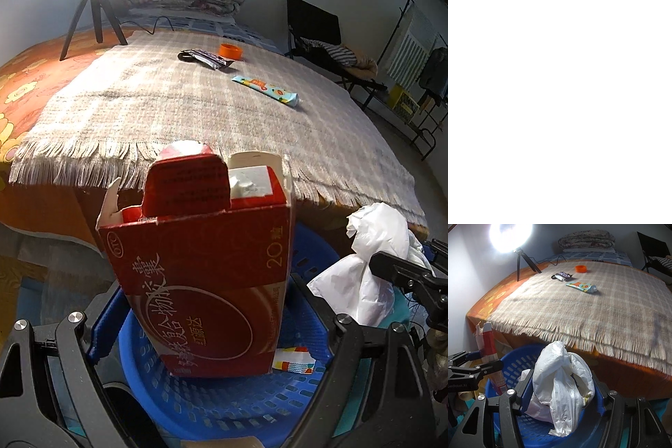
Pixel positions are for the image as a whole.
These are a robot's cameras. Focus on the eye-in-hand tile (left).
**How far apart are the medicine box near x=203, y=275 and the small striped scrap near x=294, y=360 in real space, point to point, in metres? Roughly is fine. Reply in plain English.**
The estimated distance from the small striped scrap near x=294, y=360 to the medicine box near x=203, y=275 is 0.26m.

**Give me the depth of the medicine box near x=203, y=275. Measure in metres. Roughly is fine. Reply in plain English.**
Seen from the camera, the medicine box near x=203, y=275 lies at a depth of 0.08m.

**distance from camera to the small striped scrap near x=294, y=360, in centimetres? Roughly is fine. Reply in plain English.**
The depth of the small striped scrap near x=294, y=360 is 24cm.

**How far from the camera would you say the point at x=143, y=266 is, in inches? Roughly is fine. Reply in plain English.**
Seen from the camera, the point at x=143, y=266 lies at a depth of 3in.

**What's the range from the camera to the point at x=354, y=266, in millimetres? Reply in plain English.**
The distance from the camera to the point at x=354, y=266 is 132mm.

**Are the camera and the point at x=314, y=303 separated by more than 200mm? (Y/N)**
N.

